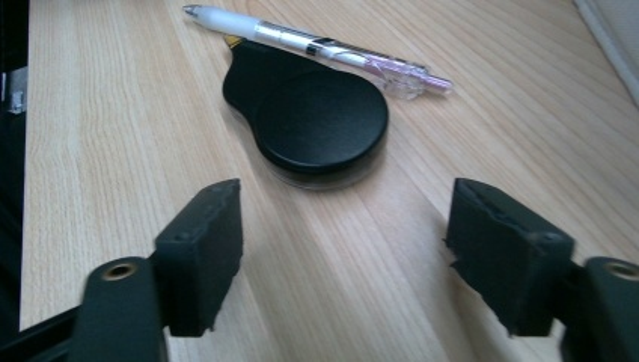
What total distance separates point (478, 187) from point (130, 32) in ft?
0.656

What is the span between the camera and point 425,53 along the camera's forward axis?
0.153 meters

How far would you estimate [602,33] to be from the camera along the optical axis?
0.472 ft

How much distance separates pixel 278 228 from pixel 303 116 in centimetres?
4.0

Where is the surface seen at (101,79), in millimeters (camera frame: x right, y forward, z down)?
(-110, 165, -52)

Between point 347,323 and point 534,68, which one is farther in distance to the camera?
point 534,68

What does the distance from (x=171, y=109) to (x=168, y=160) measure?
3.0cm

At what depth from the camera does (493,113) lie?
0.430 feet

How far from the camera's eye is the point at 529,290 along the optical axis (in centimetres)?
6.1

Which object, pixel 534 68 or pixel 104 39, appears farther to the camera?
pixel 104 39

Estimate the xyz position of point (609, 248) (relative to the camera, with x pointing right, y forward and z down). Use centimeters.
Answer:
(8.9, 10.0, 2.1)

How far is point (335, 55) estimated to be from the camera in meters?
0.150

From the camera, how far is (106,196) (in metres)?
0.127

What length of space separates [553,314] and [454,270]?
40 millimetres

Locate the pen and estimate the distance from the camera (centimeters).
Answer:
(317, 44), 15.3 centimeters

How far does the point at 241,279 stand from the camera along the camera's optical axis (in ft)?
0.346

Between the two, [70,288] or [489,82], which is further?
[489,82]

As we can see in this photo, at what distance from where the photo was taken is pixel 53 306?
10.6cm
